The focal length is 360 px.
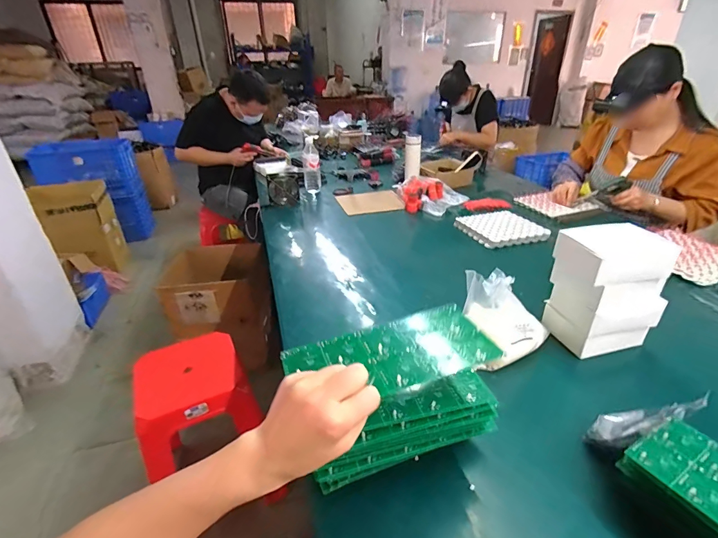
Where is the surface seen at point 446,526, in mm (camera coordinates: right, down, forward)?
(106, 311, 441)

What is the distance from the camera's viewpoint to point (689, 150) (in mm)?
1340

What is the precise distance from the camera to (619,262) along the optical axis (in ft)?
1.93

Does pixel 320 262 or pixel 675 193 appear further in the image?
pixel 675 193

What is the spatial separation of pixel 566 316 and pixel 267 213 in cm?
116.7

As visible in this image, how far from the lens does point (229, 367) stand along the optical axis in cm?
103.2

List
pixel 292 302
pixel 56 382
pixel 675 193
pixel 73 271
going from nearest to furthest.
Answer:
1. pixel 292 302
2. pixel 675 193
3. pixel 56 382
4. pixel 73 271

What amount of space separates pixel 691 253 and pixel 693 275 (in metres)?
0.13

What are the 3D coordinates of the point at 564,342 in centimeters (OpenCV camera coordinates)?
(40.4, 14.5, 71.7)

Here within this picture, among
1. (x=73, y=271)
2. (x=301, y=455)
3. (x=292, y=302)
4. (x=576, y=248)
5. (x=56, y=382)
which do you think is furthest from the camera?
(x=73, y=271)

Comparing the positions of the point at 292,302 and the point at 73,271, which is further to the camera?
the point at 73,271

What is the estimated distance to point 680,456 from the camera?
41.6 cm

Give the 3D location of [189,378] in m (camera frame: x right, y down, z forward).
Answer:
(-0.479, 0.308, 1.030)

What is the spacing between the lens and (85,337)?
2.02m

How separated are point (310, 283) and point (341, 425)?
65.7cm

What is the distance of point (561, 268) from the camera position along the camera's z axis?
0.68 metres

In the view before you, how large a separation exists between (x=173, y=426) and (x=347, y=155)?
2007 millimetres

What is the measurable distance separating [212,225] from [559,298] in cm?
207.0

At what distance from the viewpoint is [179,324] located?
5.132 feet

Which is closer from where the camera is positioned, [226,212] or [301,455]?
[301,455]

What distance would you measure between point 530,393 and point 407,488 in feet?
1.04

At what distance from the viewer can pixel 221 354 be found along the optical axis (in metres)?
1.07

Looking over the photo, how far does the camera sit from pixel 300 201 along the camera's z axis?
59.51 inches
